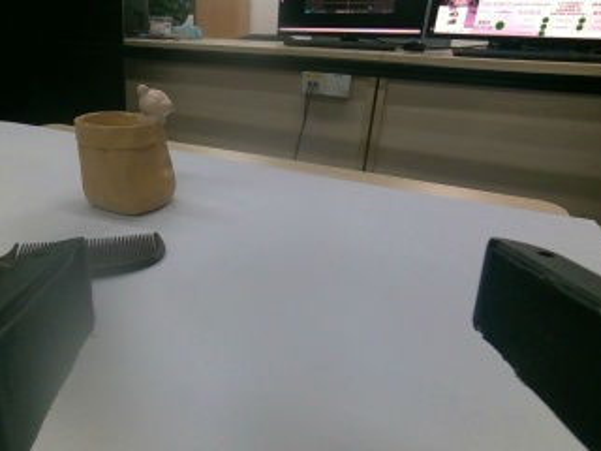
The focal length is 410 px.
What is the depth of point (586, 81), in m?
1.080
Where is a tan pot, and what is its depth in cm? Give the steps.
Pixel: (124, 160)
Edge pixels: (82, 168), (169, 156)
Apparent size = √((169 − 82)² + (168 − 156)²) = 88 px
Physical size ≈ 7.5 cm
Distance = focal length × physical size ÷ apparent size = 410 × 7.5 ÷ 88 = 34.9 cm
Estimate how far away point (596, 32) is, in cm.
130.2
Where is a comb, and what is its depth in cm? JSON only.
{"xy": [121, 254], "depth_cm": 28.8}
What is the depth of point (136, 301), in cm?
25.2
